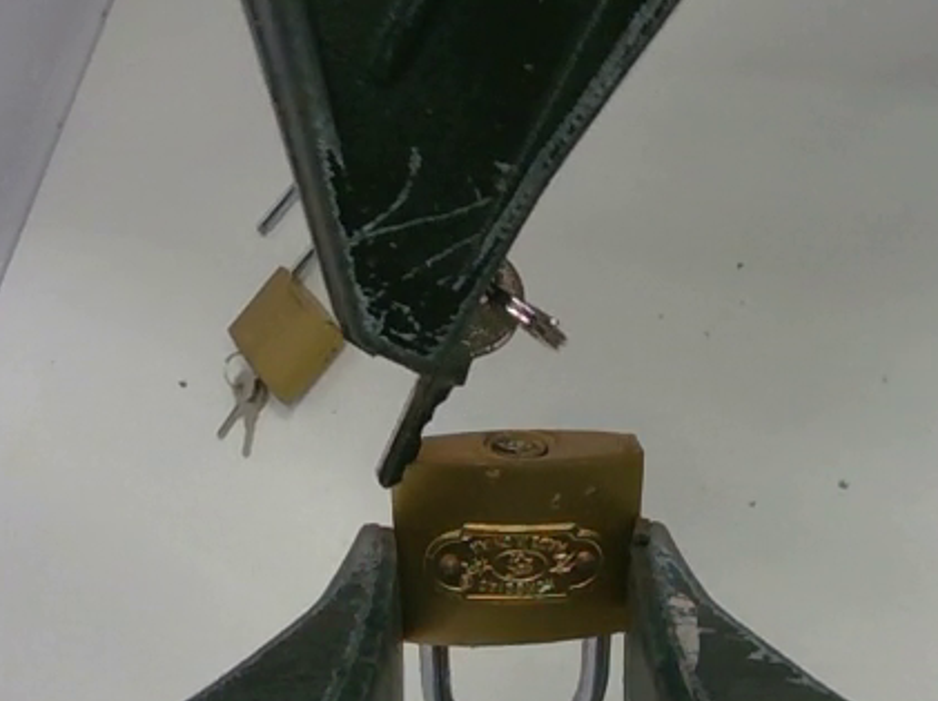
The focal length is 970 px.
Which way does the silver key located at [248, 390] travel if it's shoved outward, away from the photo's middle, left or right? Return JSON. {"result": "left"}
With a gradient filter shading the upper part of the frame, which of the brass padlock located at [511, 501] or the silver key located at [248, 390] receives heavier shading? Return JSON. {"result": "the silver key"}
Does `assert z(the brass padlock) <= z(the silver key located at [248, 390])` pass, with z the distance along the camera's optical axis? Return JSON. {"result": "yes"}
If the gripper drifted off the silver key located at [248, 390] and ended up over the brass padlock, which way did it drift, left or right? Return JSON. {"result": "right"}
